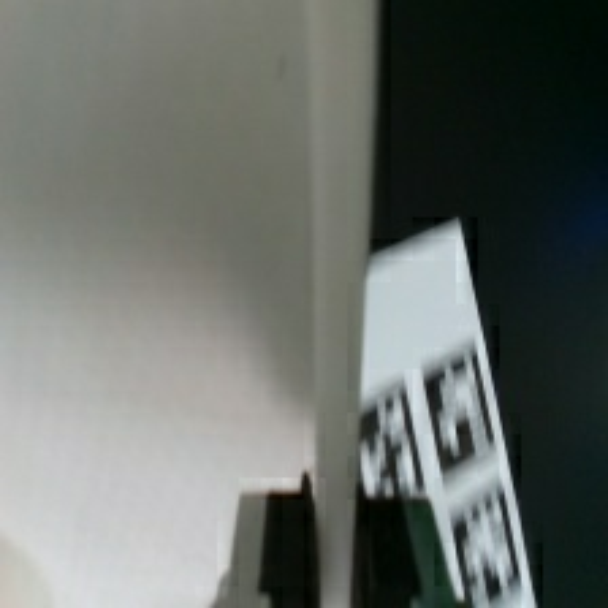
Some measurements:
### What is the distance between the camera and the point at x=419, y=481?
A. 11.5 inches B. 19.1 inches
A.

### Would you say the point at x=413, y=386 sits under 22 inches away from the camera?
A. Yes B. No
A.

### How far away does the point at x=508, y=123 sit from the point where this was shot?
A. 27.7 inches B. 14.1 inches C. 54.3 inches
B.

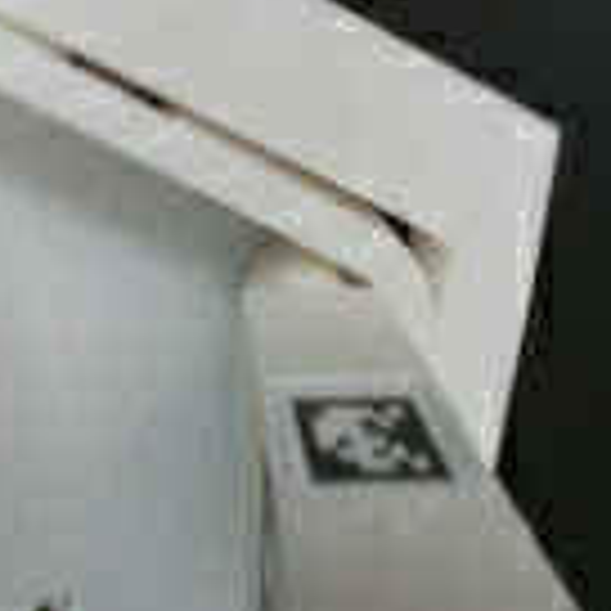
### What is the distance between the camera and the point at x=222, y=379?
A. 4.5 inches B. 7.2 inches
B.

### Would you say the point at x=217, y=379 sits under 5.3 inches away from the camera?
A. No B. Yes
A.

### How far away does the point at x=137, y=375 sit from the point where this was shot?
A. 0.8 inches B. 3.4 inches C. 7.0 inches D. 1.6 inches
C.

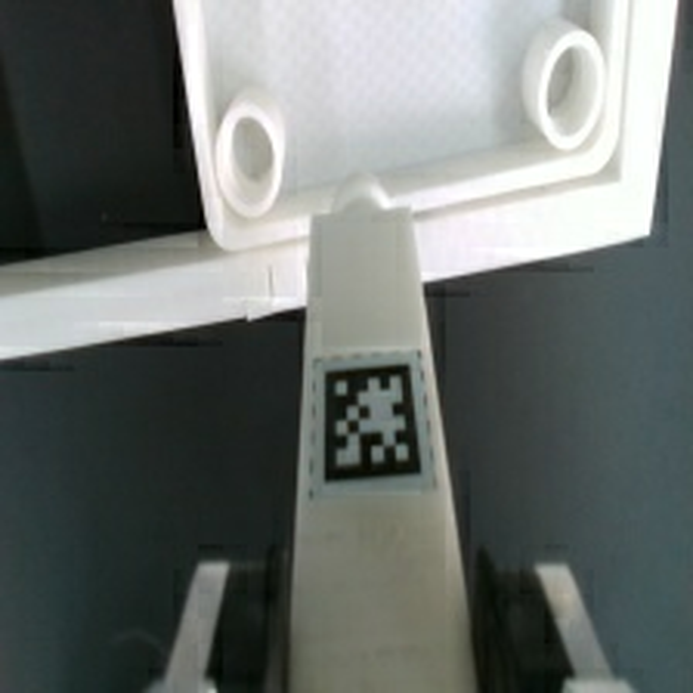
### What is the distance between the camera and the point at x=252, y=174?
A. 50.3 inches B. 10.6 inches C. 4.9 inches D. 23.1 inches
B.

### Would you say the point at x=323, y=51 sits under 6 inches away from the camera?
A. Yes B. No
B.

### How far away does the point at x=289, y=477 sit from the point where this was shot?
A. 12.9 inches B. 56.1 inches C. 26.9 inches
A.

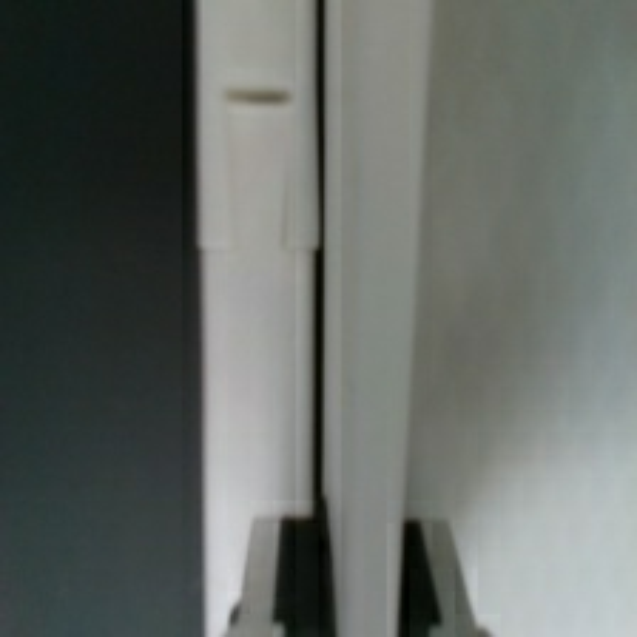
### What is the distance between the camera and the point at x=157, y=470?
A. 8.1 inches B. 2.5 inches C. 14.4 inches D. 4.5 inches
D.

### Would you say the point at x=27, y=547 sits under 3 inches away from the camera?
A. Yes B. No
B.

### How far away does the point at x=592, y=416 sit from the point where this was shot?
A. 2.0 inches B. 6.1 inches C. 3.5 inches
C.

